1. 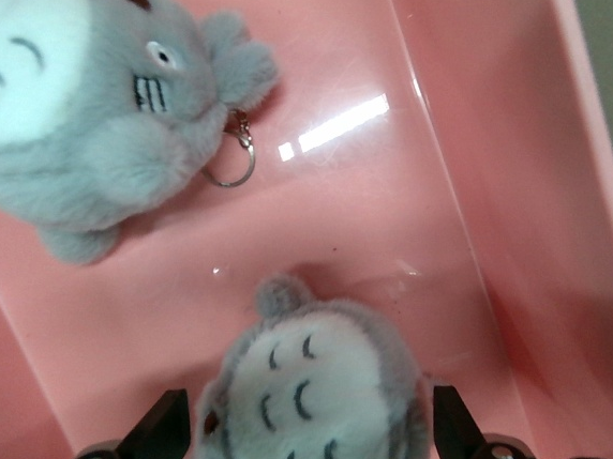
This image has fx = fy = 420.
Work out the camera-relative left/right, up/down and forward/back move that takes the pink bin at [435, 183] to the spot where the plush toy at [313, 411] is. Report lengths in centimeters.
left 5.1 cm, down 8.1 cm, back 4.7 cm
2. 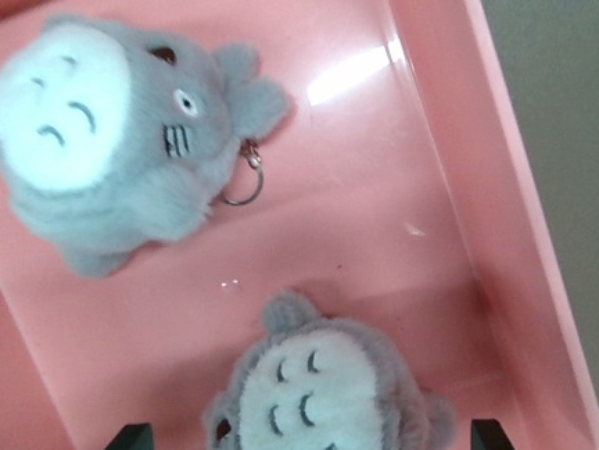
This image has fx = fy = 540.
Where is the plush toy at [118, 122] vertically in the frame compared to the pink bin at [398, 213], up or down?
up
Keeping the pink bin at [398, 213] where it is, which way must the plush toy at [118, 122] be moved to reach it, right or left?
right
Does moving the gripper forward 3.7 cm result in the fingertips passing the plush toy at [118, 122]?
yep
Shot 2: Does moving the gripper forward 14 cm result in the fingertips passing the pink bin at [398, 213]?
yep
